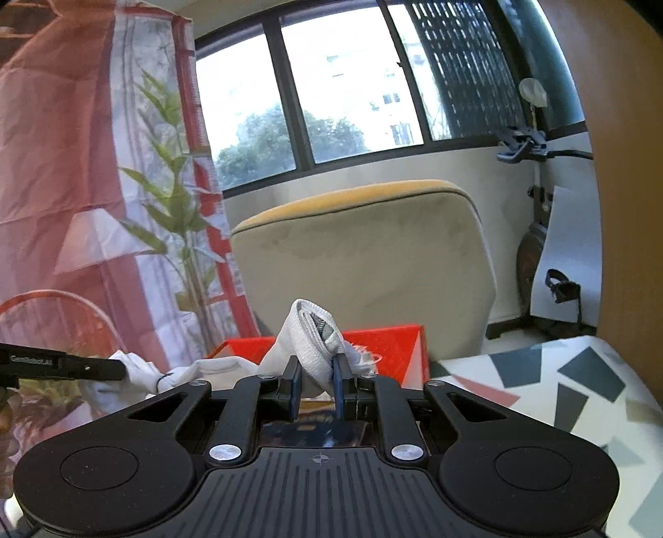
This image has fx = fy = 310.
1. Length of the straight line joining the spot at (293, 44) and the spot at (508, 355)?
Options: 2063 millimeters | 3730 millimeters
2063 millimeters
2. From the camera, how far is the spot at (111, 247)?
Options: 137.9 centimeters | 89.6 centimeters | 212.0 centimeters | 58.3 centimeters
58.3 centimeters
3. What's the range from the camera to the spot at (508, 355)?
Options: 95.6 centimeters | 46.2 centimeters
46.2 centimeters
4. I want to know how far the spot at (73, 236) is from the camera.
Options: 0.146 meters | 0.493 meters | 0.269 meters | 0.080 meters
0.493 meters
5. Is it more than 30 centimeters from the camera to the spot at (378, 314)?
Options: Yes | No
Yes
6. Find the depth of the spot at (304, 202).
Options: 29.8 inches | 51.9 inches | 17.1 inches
17.1 inches
